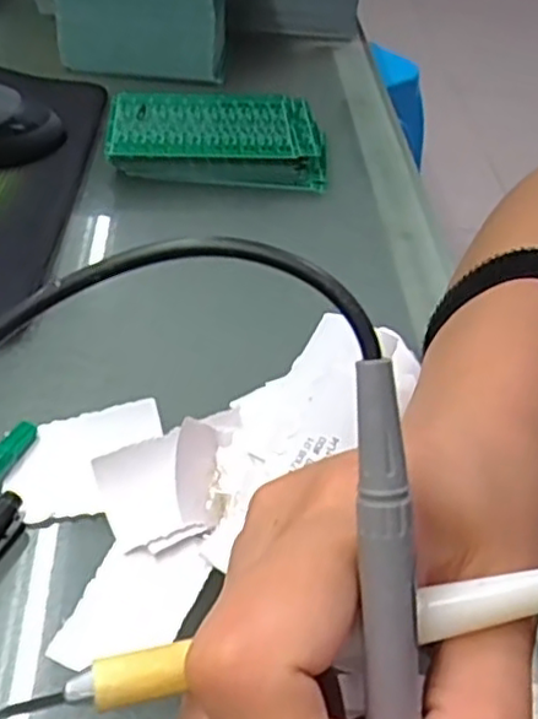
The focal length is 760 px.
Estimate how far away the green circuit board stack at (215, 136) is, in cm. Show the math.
Edge pixels: (106, 129), (326, 148)
Real span: about 12.6 cm
Span in pixels = sqrt((326 - 106)^2 + (148 - 129)^2) = 221 px
Distance = focal length * real span / span in pixels = 760 * 12.6 / 221 = 43.3 cm
